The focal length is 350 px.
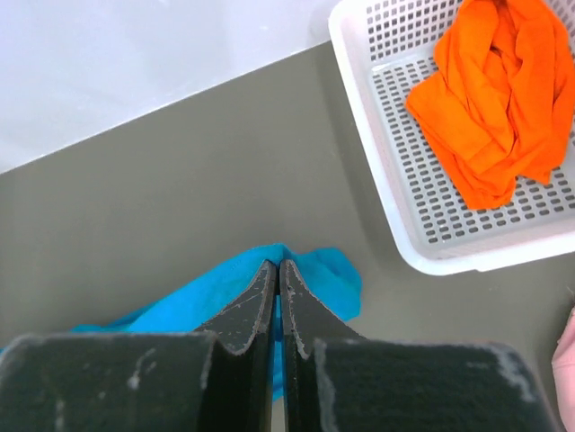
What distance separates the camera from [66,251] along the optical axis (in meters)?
0.548

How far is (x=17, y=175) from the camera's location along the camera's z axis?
61.6 cm

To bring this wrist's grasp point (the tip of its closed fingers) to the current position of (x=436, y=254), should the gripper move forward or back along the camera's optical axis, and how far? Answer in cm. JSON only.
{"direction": "forward", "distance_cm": 25.4}

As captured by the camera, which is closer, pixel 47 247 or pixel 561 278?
pixel 561 278

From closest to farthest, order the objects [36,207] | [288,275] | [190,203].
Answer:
[288,275] → [190,203] → [36,207]

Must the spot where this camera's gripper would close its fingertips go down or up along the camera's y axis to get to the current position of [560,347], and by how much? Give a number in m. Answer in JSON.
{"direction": "down", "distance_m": 0.111}

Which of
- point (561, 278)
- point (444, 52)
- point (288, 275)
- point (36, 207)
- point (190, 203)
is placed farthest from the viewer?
point (36, 207)

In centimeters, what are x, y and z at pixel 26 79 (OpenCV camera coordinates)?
(-35.5, -18.9, 47.3)

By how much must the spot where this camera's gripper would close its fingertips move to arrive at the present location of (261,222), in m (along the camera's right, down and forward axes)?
(-0.031, -0.015, 0.336)

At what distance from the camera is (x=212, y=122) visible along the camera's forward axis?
1.803 feet

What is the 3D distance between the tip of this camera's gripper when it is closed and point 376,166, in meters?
0.243

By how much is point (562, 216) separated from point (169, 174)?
1.709 ft

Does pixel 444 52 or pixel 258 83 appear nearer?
pixel 444 52

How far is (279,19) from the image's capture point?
0.488 meters

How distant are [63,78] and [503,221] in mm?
607

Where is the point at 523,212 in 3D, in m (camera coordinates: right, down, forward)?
(0.276, -0.007, 0.407)

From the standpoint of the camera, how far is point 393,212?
1.129 feet

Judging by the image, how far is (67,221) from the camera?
0.563 m

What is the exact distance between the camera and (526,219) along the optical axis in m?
0.405

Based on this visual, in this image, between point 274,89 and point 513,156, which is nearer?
point 513,156

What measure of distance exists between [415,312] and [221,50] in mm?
445

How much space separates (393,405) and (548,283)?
460 mm

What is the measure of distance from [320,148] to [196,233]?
0.214m

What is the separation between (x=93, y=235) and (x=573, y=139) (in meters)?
0.659

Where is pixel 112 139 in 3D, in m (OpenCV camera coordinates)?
(-0.294, -0.134, 0.589)

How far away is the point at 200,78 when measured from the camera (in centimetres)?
55.1

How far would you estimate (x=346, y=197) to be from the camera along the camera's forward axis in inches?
18.42
